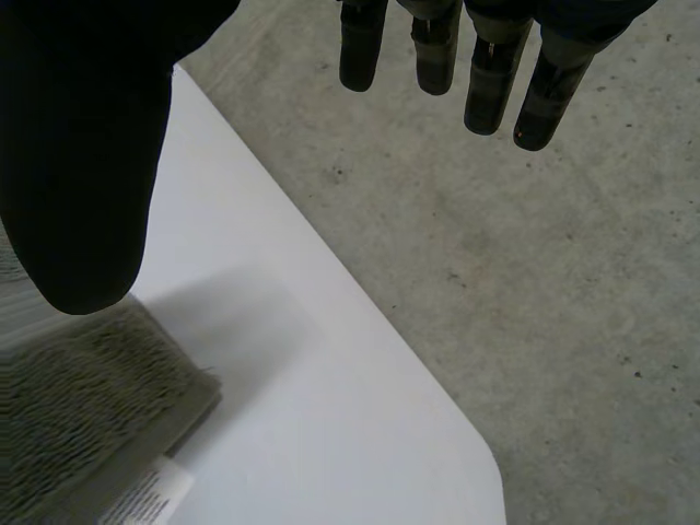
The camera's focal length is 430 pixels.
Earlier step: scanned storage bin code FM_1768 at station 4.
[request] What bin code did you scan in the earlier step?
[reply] The code was FM_1768.
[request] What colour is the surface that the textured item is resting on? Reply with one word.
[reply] White
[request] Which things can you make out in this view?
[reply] I can make out a grey textured item with a label, a white tabletop, a grey floor and my own dark fingers.
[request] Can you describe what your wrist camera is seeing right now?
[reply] I see a white tabletop with a rounded corner, set above a speckled grey floor. A grey textured item with a printed white label lies on the table at the lower left. My dark fingers reach into view from the top of the picture.
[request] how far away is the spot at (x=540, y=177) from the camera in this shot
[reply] Depth: 51 cm.
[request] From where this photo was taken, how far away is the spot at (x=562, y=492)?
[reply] Approximately 58 cm.
